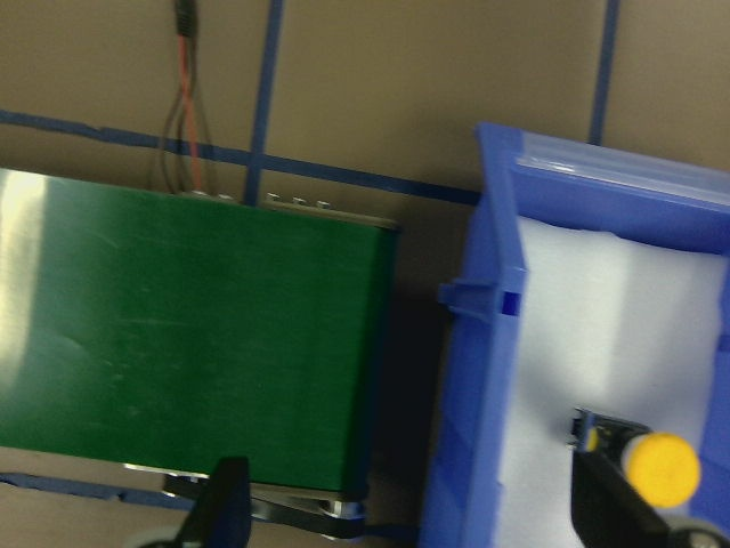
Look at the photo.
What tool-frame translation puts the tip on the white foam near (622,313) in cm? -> 15.6 centimeters to the right, then 1.1 centimeters up, then 19.3 centimeters forward
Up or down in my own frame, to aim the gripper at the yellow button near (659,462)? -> Down
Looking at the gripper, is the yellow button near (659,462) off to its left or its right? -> Right
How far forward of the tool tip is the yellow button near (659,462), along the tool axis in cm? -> 10.8 centimeters
